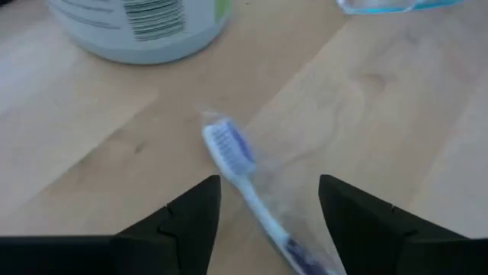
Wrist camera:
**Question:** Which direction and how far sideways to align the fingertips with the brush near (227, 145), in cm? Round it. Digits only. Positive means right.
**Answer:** -2

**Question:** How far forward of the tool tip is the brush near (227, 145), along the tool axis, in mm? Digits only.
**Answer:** 16

